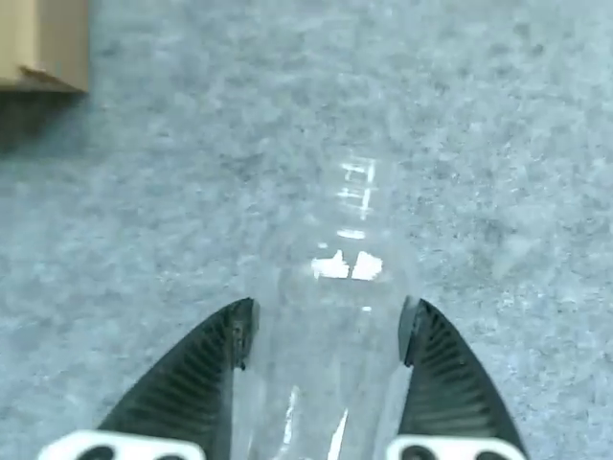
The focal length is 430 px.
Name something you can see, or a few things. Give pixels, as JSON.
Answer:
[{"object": "clear bottle", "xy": [348, 278]}]

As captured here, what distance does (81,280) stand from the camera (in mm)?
168

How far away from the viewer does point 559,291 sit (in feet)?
0.621

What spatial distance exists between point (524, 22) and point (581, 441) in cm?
18.9

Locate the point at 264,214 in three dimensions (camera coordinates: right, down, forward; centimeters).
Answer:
(-2.1, -0.7, 17.2)

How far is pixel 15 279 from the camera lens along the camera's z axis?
166mm

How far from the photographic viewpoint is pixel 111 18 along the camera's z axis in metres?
0.157

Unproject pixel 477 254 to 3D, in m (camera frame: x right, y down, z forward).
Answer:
(0.068, 0.010, 0.183)

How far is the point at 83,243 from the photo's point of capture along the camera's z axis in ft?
0.546

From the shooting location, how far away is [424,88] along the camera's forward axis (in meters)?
0.171

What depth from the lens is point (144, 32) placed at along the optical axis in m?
0.158

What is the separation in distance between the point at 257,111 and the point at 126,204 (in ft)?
0.201

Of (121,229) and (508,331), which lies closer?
(121,229)

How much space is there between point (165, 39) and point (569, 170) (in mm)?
169

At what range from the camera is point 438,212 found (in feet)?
0.586

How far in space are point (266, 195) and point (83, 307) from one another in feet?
0.275

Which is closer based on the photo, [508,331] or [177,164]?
[177,164]
